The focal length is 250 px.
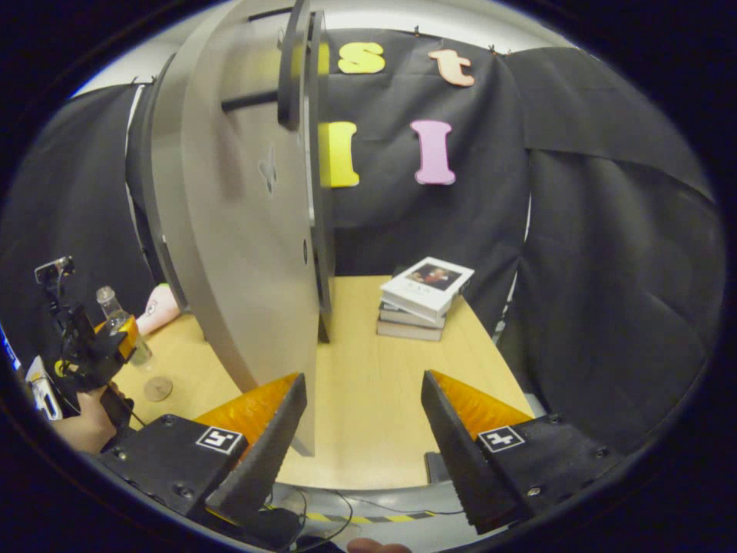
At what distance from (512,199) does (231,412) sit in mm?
1151

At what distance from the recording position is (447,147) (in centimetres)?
80.9

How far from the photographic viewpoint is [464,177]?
2.826ft

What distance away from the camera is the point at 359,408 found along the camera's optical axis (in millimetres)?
402

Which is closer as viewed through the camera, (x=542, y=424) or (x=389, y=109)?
(x=542, y=424)

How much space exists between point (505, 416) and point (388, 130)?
3.264 feet

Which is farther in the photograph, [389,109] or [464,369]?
[389,109]

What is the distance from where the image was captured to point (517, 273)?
1039 mm

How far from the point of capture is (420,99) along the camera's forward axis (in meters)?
0.73

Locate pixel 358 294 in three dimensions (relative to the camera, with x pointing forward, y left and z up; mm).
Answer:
(785, 33, -65)

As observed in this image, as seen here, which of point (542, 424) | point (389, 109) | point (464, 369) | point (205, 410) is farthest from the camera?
point (389, 109)

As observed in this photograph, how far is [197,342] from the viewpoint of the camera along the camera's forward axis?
0.54 metres

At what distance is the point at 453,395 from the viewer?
4.38 inches

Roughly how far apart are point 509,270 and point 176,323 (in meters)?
1.37

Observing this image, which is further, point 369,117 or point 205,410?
point 369,117

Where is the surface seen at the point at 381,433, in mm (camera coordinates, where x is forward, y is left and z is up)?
(349, -25, -308)

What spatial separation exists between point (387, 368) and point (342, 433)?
0.643 ft

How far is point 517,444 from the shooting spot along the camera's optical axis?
0.185 feet

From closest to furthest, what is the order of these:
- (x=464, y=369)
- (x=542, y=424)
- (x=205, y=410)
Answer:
(x=542, y=424) < (x=205, y=410) < (x=464, y=369)

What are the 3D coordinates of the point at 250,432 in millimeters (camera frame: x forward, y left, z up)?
(74, 48, -73)

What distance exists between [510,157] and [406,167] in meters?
0.48

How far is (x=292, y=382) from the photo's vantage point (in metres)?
0.13

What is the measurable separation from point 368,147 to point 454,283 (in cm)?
63.7
